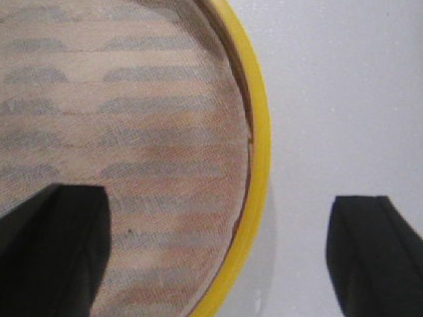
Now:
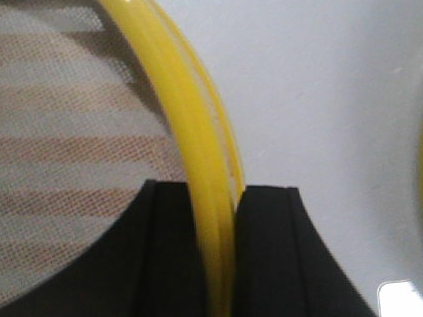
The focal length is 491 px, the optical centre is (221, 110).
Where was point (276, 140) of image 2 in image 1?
[372, 45]
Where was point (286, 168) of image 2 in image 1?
[379, 67]
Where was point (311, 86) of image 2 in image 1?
[402, 6]
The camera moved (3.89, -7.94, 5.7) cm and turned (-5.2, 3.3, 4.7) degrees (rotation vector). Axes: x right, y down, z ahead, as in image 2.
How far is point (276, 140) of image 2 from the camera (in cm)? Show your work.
Same point in image 1: (372, 45)
Lens distortion: small
Corrected for the turn = (372, 45) rotated by (5.2, -3.3, -4.7) degrees = (336, -11)
Shift in y = -11 - 140 = -151 px
Pixels from centre = -11 - 110 = -121 px
Depth = (focal length · move down - pixels from centre · move ahead) / shift = (491 · (-7.94) - (-121) · 5.7) / (-151) = (-3898.54 - (-689.7)) / (-151) = -3208.84 / (-151) = 21.3 cm
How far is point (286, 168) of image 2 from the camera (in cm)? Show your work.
Same point in image 1: (379, 67)
Lens distortion: small
Corrected for the turn = (379, 67) rotated by (5.2, -3.3, -4.7) degrees = (344, 11)
Shift in y = 11 - 168 = -157 px
Pixels from centre = 11 - 110 = -99 px
Depth = (focal length · move down - pixels from centre · move ahead) / shift = (491 · (-7.94) - (-99) · 5.7) / (-157) = (-3898.54 - (-564.3)) / (-157) = -3334.24 / (-157) = 21.2 cm
